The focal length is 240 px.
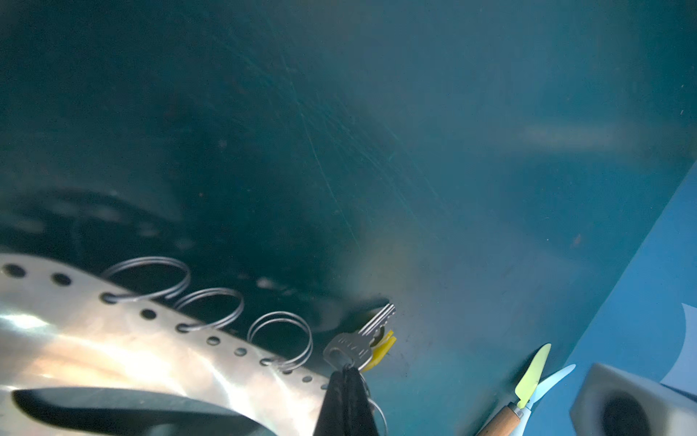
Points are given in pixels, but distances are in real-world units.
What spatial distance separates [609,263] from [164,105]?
53.6 centimetres

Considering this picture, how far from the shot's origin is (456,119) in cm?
12.8

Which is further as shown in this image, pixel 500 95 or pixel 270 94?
pixel 500 95

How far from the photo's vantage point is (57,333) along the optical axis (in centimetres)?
7.8

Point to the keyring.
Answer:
(348,351)

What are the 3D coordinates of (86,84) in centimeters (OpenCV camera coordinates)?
(-6.8, -3.8, 6.5)

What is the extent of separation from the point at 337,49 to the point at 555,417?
642mm

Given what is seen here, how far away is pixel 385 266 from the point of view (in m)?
0.142

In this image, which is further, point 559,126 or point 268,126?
point 559,126

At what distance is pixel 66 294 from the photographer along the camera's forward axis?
0.250ft

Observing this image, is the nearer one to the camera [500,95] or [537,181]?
[500,95]

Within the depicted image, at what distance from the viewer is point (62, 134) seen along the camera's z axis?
0.066 meters

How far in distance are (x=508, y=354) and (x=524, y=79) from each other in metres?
0.277

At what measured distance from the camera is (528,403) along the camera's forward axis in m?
0.365

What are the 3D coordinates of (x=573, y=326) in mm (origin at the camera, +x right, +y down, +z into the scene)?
(365, 133, 387)

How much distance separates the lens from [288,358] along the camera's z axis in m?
0.130

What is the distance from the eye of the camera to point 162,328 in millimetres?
93

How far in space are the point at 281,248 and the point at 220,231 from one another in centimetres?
2.5
